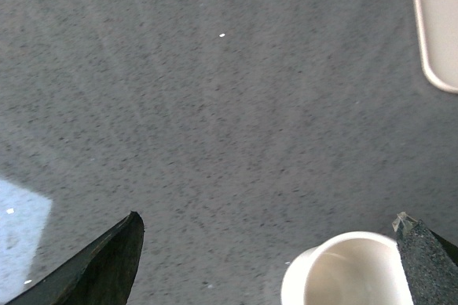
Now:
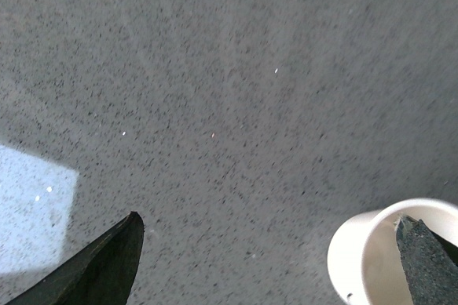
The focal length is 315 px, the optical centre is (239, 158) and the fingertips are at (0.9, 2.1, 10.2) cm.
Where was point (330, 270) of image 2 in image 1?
[283, 303]
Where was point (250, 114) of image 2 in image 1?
[216, 147]
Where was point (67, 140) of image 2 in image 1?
[35, 163]
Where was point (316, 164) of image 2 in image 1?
[275, 197]
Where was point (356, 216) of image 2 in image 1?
[309, 249]
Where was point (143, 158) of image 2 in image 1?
[109, 185]
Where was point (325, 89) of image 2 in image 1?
[288, 128]
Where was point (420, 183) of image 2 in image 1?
[373, 219]
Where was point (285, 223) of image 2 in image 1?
[243, 253]
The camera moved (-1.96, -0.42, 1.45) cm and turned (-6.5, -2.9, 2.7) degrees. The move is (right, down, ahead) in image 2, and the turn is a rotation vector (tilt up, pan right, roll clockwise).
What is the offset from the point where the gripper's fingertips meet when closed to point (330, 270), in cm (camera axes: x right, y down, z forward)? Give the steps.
In image 1: (283, 303)
Lens distortion: small
Corrected for the turn = (283, 303) rotated by (6.5, 2.9, -2.7) degrees = (303, 260)
Shift in x = 303 - 330 = -27 px
Pixels from centre = 303 - 239 = 64 px
Depth = (focal length · move right - pixels from centre · move ahead) / shift = (315 · (-1.96) - 64 · 1.45) / (-27) = (-617.4 - 92.8) / (-27) = -710.2 / (-27) = 26.3 cm
Right of the camera ≈ 7.7 cm
Down from the camera ≈ 9.5 cm
Offset = (right, down, depth) - fingertips = (7.7, 9.5, 26.3) - (0.9, 2.1, 10.2) = (6.8, 7.4, 16.1) cm
Between the fingers? no
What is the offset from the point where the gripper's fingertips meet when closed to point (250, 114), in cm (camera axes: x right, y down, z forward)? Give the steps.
In image 1: (216, 147)
Lens distortion: small
Corrected for the turn = (216, 147) rotated by (6.5, 2.9, -2.7) degrees = (230, 112)
Shift in x = 230 - 250 = -20 px
Pixels from centre = 230 - 239 = -9 px
Depth = (focal length · move right - pixels from centre · move ahead) / shift = (315 · (-1.96) - (-9) · 1.45) / (-20) = (-617.4 - (-13.05)) / (-20) = -604.35 / (-20) = 30.2 cm
Right of the camera = (x - centre x) · depth / focal length = (250 - 239) · 30.2 / 315 = 1.1 cm
Down from the camera = (y - centre y) · depth / focal length = (114 - 158) · 30.2 / 315 = -4.2 cm
Offset = (right, down, depth) - fingertips = (1.1, -4.2, 30.2) - (0.9, 2.1, 10.2) = (0.2, -6.3, 20.0) cm
Between the fingers? no
